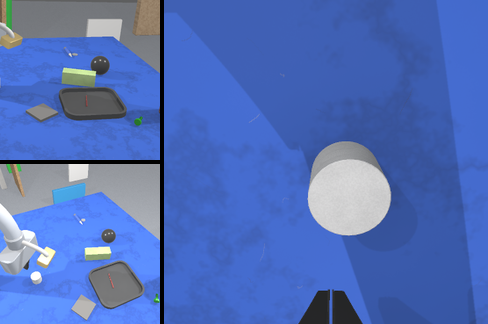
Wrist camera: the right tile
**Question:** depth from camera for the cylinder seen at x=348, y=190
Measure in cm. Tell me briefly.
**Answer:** Depth: 12.6 cm.

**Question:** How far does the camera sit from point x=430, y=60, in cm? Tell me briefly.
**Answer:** Approximately 13.8 cm.

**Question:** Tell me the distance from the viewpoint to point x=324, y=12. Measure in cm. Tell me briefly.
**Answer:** 13.2 cm or so.

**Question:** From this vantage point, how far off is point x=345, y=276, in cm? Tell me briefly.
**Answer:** Its depth is about 17.8 cm.

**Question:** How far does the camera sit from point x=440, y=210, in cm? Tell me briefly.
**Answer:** I'd say 16.3 cm.

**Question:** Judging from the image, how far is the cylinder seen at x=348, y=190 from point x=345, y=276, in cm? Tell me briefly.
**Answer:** Around 7.7 cm.

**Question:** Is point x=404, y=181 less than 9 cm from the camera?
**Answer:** no

